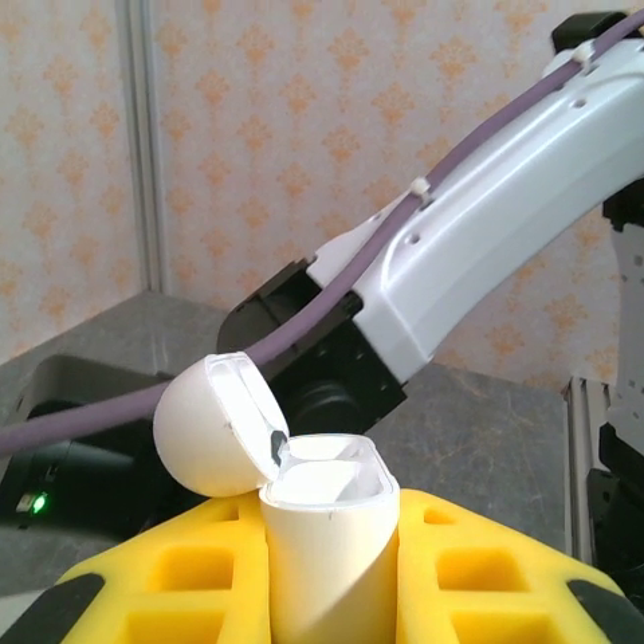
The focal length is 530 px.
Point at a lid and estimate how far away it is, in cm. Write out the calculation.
Position in the image: (220, 428)
Endpoints: (188, 369), (248, 489)
Size in pixels = √((248 - 188)² + (489 - 369)²) = 134 px
Physical size ≈ 1.9 cm
Depth = focal length × physical size / size in pixels = 530 × 1.9 / 134 = 7.5 cm
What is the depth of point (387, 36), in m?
0.684
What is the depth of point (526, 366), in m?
0.784
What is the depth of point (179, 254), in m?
0.945
